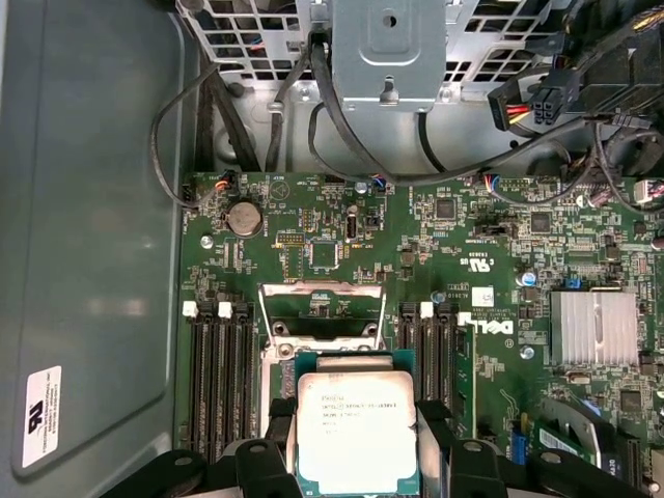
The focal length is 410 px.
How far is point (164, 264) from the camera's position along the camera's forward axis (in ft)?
0.777

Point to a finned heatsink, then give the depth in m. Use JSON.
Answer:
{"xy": [591, 327], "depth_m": 0.234}

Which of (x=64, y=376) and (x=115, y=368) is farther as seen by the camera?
(x=115, y=368)

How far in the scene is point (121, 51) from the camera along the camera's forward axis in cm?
18.7

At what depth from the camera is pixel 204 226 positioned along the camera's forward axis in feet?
0.836

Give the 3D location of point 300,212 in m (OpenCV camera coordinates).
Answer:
(-0.020, -0.026, 0.254)

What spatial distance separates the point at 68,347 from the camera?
6.06 inches

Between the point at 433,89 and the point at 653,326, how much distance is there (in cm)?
20.1

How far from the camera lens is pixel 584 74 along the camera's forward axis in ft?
0.588

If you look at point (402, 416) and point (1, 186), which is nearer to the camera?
point (1, 186)

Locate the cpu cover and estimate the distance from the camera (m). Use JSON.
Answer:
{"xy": [319, 309], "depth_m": 0.249}

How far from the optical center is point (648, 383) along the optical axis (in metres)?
0.242

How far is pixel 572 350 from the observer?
233 millimetres

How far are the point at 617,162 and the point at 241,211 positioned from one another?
234mm

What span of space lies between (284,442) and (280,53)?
20.8cm

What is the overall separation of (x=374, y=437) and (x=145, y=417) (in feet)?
0.445

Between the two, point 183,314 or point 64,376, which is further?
point 183,314

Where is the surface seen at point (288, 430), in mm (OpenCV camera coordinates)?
(-13, 52, 122)

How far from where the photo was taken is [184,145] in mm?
259
